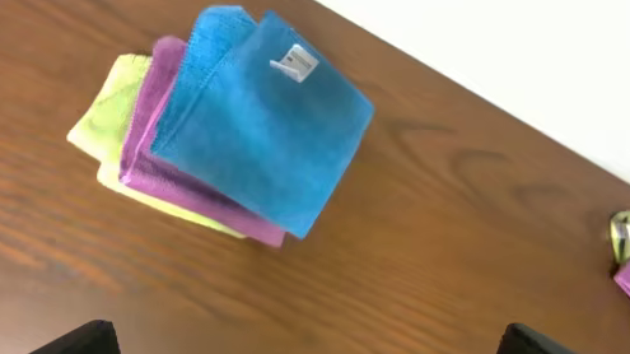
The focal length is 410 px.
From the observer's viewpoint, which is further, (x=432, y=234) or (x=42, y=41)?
(x=432, y=234)

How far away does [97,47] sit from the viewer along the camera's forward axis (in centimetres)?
35.6

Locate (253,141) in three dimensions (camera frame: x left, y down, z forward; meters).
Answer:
(0.041, -0.023, 0.280)

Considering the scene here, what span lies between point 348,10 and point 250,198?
0.291 meters

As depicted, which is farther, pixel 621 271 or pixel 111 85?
pixel 621 271

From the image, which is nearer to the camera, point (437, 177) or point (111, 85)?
point (111, 85)

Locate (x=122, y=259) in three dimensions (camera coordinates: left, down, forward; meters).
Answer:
(0.155, 0.066, 0.326)

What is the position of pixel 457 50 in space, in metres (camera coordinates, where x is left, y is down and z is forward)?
(-0.169, -0.150, 0.502)

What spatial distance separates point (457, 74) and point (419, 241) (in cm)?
22.6

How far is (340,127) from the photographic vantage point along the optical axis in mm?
303

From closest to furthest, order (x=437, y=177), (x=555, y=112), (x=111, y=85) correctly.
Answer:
(x=111, y=85), (x=437, y=177), (x=555, y=112)

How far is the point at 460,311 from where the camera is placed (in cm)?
45.5

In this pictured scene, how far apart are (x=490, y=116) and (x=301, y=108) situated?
0.353m

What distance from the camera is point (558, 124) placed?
1.924ft

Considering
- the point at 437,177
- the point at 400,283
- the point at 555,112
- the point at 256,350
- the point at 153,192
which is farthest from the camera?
the point at 555,112

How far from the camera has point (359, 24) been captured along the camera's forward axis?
0.488 m

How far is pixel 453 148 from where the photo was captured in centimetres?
50.5

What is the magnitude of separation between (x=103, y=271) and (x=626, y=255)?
2.175 ft

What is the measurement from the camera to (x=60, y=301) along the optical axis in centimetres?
30.0

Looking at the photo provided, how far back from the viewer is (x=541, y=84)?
1.732ft

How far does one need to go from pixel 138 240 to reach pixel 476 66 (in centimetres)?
43.5

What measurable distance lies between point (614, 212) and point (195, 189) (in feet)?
2.014

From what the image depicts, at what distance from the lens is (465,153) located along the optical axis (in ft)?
1.678
